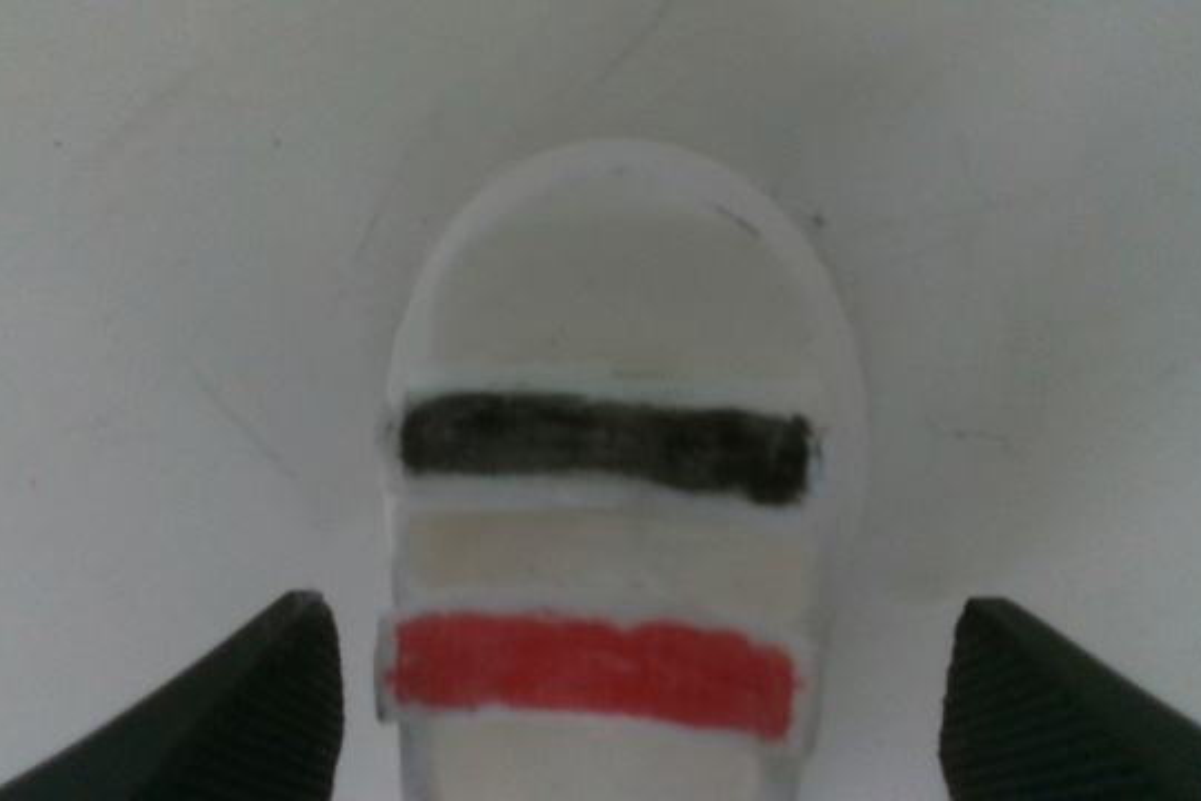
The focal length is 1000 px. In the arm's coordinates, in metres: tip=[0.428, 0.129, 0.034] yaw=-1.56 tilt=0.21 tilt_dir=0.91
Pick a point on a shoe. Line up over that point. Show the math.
Shoe: at (599, 523)
Spot straight below the gripper: (643, 666)
Gap right in the image ≈ -0.004 m
Gap up in the image ≈ 0.022 m
Image right, in the arm's axes = (cos(yaw), sin(yaw)) = (cos(-1.56), sin(-1.56)) = (0.011, -1.000)
Image up, in the arm's axes = (-sin(yaw), cos(yaw)) = (1.000, 0.011)
Move = gap right × image right + gap up × image up = -0.004 × (0.011, -1.000) + 0.022 × (1.000, 0.011) = (0.022, 0.004) m
New position = tip + move = (0.428, 0.129) + (0.022, 0.004) = (0.450, 0.133) m
Distance to move = √(0.022² + 0.004²) = 0.022 m
Lined up before the move (within 0.02 m)? 0.022 ≥ 0.02, so no
